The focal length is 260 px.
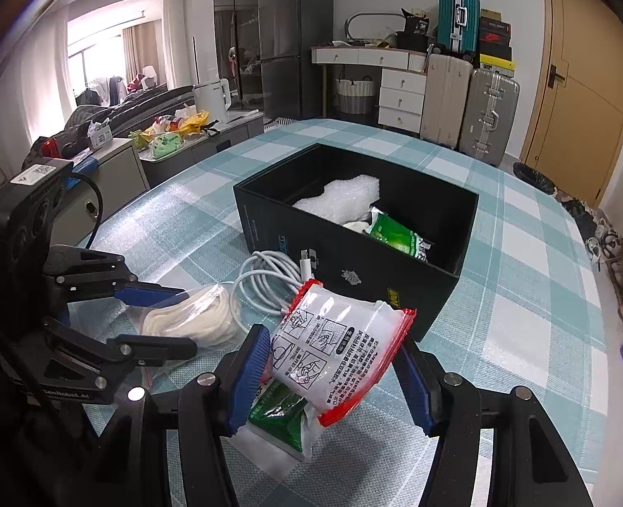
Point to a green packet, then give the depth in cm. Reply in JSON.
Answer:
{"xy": [394, 236], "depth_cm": 20.0}

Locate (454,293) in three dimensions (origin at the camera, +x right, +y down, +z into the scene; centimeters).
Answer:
(12.6, 3.5, 19.9)

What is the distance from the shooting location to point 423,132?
5.238 ft

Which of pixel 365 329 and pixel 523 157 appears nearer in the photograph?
pixel 365 329

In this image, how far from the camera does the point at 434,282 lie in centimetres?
12.9

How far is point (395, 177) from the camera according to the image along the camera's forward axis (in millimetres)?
226

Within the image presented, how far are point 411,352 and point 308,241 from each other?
10.8 centimetres

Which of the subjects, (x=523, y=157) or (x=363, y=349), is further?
(x=523, y=157)

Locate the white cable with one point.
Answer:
(268,283)

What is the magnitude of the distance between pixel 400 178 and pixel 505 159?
7.014 ft

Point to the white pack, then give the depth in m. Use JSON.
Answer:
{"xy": [338, 345], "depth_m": 0.094}

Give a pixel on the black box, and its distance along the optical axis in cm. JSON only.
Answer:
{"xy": [359, 279], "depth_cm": 16.7}

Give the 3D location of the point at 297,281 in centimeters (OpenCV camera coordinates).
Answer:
(-1.0, 1.9, 17.7)

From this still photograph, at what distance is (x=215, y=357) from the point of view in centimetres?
16.6

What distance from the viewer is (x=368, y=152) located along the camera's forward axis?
0.427 meters

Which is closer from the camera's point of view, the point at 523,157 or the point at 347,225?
the point at 347,225

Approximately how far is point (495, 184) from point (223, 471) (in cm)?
50.8

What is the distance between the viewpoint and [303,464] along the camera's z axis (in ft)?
0.367

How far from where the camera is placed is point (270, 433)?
118 millimetres

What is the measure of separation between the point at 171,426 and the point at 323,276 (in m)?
0.146

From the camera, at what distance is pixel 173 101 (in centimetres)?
144.3
